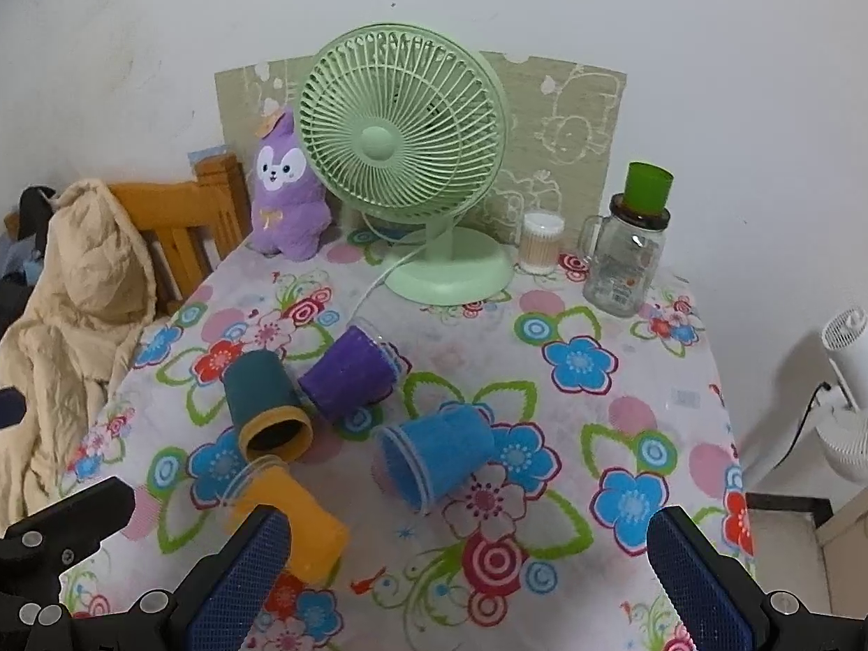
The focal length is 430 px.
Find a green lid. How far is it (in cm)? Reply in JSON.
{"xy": [647, 181], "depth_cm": 39.3}
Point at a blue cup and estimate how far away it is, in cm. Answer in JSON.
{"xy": [434, 452], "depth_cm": 30.2}
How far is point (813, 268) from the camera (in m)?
0.52
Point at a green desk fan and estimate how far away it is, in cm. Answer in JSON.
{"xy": [399, 112], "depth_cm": 30.5}
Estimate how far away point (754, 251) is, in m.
0.54
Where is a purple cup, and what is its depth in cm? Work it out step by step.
Position in the image: (357, 371)
Edge pixels: (317, 409), (381, 344)
Apparent size = √((381 - 317)² + (409 - 344)²) = 91 px
Actual size ≈ 7.9 cm
Distance = focal length · actual size / apparent size = 430 · 7.9 / 91 = 37.3 cm
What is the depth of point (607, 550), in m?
0.32
